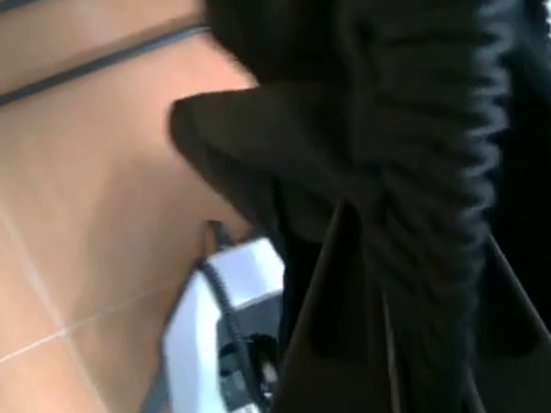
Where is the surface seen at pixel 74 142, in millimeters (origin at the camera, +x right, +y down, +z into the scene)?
(-398, -130, 1189)

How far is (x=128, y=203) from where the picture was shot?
1.20m

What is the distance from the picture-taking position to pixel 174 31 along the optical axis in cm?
120.3

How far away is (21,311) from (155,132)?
1.450ft

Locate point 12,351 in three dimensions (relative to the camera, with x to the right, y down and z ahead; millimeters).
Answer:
(-509, 285, 1163)

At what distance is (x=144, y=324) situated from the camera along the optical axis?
1189 millimetres

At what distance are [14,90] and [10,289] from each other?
392mm

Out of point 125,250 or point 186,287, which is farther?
point 125,250

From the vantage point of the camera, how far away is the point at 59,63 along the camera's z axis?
46.56 inches

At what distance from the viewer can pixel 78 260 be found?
1183 millimetres

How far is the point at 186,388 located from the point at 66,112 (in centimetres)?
61.0

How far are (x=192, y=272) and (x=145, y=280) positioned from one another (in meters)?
0.27

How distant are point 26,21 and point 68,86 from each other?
0.15 metres

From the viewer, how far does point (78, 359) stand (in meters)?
1.17

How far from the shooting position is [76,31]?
3.894 feet

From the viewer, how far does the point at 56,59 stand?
1.18 m

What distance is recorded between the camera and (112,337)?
3.877 feet

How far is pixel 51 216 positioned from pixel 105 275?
157mm

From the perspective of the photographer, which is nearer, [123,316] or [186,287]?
[186,287]

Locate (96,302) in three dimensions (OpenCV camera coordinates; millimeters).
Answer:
(-356, 195, 1182)
